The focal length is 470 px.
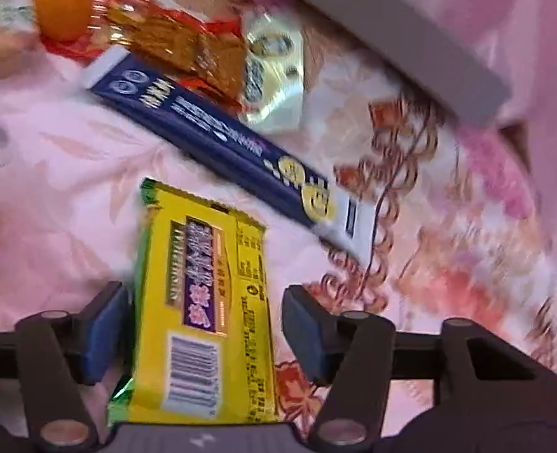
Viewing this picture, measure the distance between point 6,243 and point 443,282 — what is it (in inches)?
9.37

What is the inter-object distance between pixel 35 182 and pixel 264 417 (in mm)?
115

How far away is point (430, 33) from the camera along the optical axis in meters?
0.246

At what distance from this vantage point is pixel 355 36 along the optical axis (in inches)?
10.77

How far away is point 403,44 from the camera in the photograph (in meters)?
0.253

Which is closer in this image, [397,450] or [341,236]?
[397,450]

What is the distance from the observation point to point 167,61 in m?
0.241

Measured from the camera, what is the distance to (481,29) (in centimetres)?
48.4

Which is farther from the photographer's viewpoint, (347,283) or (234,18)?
(234,18)

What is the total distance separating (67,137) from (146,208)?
48mm

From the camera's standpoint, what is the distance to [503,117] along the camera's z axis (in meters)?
0.356

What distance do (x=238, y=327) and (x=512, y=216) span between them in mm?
233

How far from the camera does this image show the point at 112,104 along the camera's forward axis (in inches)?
8.03

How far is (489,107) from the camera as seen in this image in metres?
0.265

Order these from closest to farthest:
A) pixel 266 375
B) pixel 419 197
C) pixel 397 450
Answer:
pixel 397 450 < pixel 266 375 < pixel 419 197

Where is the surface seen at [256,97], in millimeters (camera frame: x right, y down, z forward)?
(-11, -72, 256)

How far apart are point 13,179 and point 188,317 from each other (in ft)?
0.212

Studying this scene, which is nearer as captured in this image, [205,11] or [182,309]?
[182,309]

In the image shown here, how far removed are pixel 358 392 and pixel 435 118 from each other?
0.823 ft

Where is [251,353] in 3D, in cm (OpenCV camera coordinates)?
(-0.7, 3.7, 13.3)

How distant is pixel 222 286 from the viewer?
14.6cm

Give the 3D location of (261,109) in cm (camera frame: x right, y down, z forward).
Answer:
(-0.9, -6.4, 25.4)

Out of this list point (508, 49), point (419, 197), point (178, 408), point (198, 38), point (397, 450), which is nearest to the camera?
point (397, 450)
